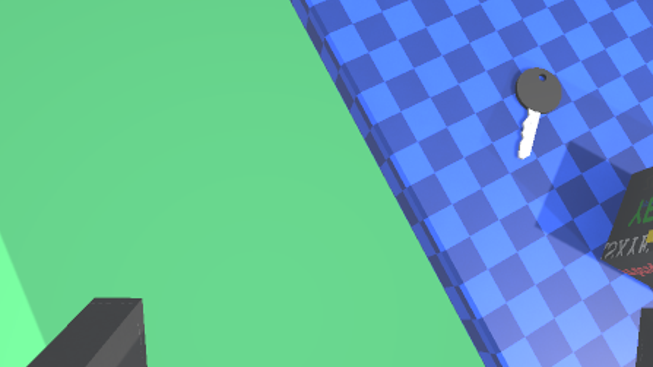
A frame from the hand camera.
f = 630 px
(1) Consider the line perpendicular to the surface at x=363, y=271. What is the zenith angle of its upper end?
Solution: 0 deg
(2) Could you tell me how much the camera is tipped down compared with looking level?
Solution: 77 deg
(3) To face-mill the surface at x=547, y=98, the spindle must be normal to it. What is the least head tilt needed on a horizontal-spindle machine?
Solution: 90 deg
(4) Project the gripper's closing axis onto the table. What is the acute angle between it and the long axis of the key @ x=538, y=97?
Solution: 90 deg
